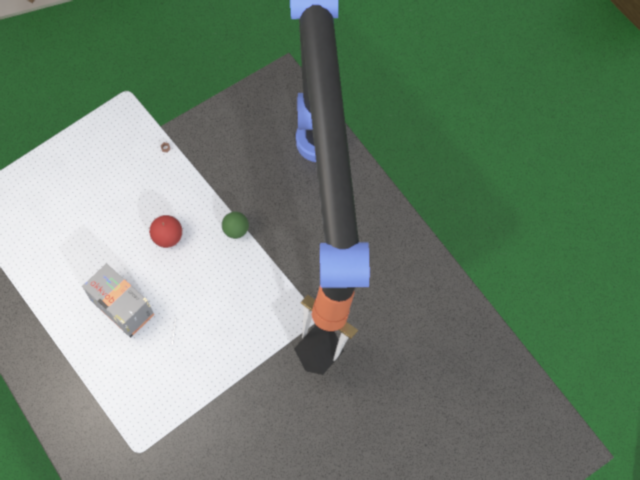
The range from the camera to the block at pixel (318, 350) is 1.95 m.
The range from the camera to the box at pixel (118, 300) is 2.02 m.
The range from the camera to the spot at pixel (448, 193) is 3.14 m.
The range from the camera to the ball at pixel (235, 225) is 2.11 m.
The range from the camera to the spot at pixel (484, 202) is 3.13 m.
The range from the camera to the spot at pixel (52, 379) is 2.04 m.
